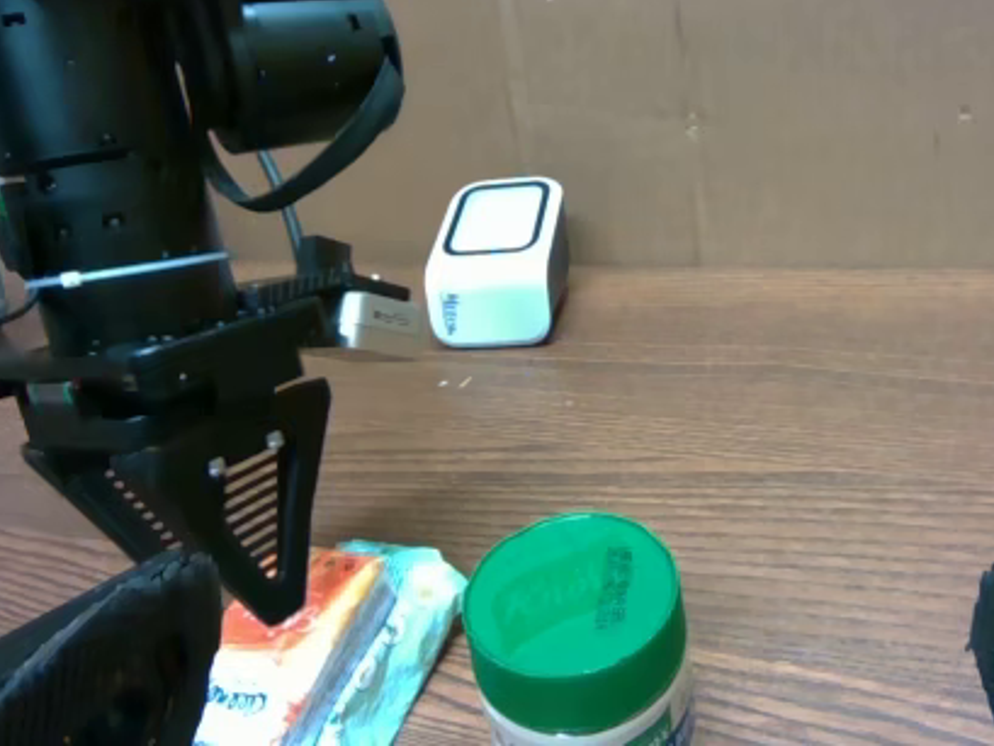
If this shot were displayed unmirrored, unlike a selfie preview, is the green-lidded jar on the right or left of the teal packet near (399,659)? Right
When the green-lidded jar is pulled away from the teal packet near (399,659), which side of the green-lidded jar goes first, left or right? Right
